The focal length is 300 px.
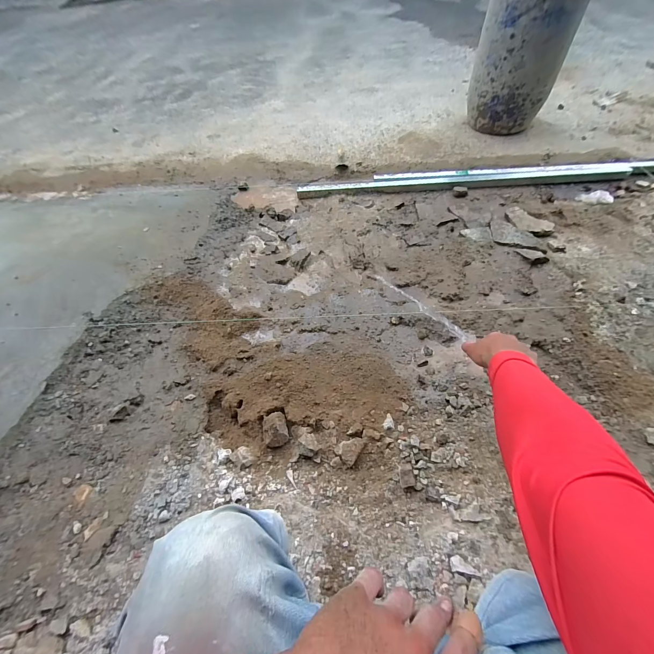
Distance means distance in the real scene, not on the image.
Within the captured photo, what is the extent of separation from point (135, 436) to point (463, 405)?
34.04 inches

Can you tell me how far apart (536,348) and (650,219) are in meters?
0.86

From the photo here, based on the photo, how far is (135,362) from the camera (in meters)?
0.95

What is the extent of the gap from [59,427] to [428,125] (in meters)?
2.13

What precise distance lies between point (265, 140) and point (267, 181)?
1.328ft

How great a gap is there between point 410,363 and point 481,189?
101.3 cm

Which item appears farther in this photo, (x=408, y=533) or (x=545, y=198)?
(x=545, y=198)

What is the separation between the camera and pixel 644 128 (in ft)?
4.96

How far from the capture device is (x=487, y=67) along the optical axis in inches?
56.75

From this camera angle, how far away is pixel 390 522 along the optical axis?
65.3 cm

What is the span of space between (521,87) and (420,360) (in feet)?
4.90

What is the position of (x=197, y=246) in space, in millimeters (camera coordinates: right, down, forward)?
(-529, -328, 1236)

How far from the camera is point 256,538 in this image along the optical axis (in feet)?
0.91

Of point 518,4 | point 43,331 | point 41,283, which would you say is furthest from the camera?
point 518,4

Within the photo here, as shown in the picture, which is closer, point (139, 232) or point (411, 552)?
point (411, 552)

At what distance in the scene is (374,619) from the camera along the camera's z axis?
20.4 cm

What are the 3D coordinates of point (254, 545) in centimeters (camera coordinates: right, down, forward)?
(-6.4, 19.3, 26.8)

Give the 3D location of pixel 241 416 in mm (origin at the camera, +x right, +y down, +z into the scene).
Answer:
(-227, 237, 803)

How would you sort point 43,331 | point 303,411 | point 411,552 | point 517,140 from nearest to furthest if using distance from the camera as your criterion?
1. point 411,552
2. point 303,411
3. point 43,331
4. point 517,140

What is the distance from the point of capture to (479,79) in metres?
1.50

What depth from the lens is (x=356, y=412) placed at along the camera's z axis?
0.78m

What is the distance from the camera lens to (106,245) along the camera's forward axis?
1255mm

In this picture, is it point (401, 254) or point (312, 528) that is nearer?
point (312, 528)
